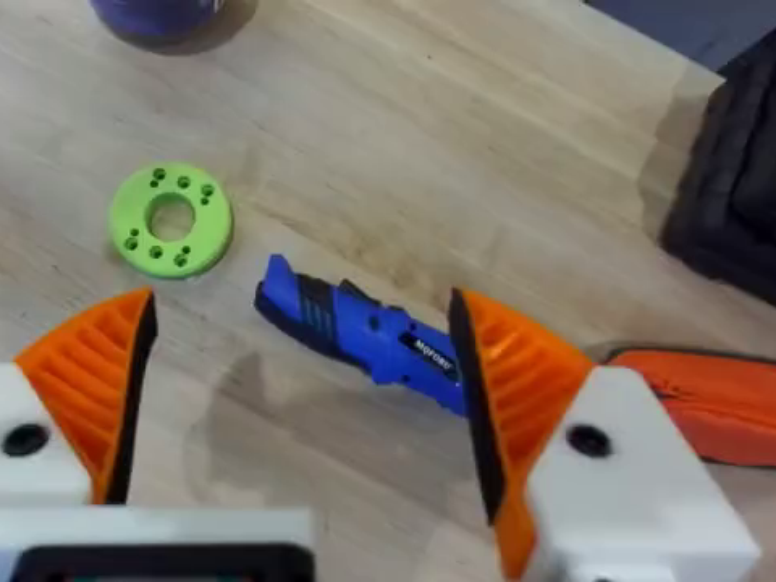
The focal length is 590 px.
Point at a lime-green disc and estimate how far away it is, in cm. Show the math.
Location: (167, 183)
Edge pixels: (110, 220), (231, 220)
Apparent size = 231 - 110 = 121 px
Real size ≈ 8.8 cm
Depth = focal length × real size / apparent size = 590 × 8.8 / 121 = 42.9 cm
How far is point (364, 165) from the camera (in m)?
0.477
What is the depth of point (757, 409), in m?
0.373
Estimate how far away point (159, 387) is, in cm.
43.3
